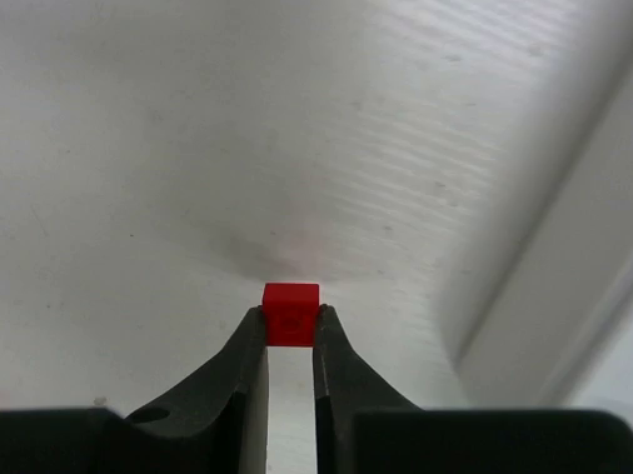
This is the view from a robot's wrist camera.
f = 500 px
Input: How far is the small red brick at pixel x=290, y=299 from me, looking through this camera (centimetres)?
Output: Depth: 13.9 centimetres.
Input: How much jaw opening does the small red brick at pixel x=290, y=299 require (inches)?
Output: roughly 0.6 inches
